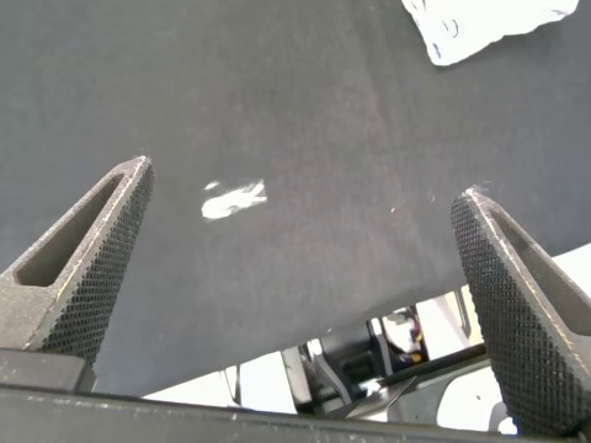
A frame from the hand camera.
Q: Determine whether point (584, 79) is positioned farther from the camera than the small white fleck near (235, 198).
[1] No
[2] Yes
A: 2
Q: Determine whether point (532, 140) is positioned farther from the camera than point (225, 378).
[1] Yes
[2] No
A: 1
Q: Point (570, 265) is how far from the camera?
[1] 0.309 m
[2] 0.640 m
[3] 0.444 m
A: 3
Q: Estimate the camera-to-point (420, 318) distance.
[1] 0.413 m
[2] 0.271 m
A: 1
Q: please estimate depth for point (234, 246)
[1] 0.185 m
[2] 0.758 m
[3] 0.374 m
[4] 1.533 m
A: 3
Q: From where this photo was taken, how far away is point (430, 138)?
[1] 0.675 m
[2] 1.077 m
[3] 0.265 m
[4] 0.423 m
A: 4
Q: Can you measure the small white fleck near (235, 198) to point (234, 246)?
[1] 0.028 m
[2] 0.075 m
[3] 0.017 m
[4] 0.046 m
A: 4
